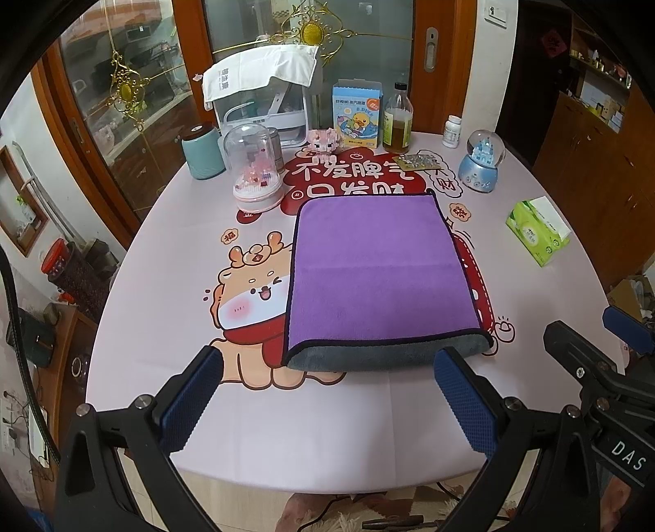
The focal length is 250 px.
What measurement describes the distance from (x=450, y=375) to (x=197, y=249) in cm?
47.3

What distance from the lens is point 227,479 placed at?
8.99 inches

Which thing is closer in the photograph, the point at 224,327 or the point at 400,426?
the point at 400,426

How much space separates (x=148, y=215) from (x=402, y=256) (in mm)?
614

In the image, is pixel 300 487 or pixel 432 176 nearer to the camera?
pixel 300 487

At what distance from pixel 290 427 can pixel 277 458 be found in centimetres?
4.7

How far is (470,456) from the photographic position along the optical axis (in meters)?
0.228

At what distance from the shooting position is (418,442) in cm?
25.0

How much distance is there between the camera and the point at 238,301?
0.377 m

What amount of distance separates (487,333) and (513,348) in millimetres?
71

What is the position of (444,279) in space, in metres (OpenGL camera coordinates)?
(0.192, -0.003, -0.379)

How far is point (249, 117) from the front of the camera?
0.549 m

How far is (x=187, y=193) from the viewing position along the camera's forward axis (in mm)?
558

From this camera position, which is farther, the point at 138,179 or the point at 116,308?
the point at 138,179

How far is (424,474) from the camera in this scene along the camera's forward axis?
22.4 centimetres

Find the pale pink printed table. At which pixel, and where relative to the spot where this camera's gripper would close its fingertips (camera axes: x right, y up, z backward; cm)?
(328, 422), offset (0.3, -14.4, -14.5)

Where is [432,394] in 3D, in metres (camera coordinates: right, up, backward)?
(0.139, -0.153, -0.285)

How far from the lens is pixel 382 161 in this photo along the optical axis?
1.910 feet
